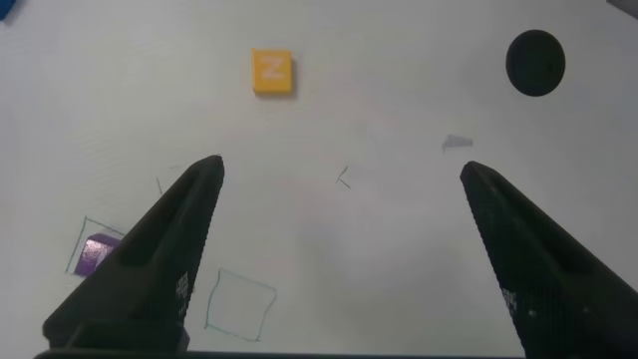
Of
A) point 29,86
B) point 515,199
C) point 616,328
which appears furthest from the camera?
point 29,86

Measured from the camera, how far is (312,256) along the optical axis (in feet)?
0.894

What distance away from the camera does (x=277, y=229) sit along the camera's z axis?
267 millimetres

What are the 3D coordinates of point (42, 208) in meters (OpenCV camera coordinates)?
(-0.208, 0.020, 0.243)

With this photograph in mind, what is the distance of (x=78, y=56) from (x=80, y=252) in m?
0.149

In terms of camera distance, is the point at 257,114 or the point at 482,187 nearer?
the point at 482,187

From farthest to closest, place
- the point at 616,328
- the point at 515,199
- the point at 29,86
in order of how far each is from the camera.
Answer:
the point at 29,86 → the point at 515,199 → the point at 616,328

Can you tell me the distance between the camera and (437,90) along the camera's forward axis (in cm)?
27.9

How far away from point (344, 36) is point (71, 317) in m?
0.261

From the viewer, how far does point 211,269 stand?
262mm

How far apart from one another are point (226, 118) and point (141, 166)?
76 mm

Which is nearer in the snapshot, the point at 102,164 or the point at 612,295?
the point at 612,295

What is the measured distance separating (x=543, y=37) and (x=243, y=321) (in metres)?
0.363

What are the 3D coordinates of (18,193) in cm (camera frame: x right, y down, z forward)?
(-22.3, 0.8, 24.0)

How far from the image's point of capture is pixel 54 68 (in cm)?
23.9

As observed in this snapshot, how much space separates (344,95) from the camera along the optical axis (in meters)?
0.269

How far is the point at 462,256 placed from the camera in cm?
29.1

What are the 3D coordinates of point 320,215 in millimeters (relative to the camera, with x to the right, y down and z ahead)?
(3, 27, 272)

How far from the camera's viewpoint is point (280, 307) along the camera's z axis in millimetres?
271

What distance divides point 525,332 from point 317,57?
0.770 ft

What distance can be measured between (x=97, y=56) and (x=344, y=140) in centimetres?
20.0

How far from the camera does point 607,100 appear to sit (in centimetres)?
30.2

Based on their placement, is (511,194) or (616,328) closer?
(616,328)
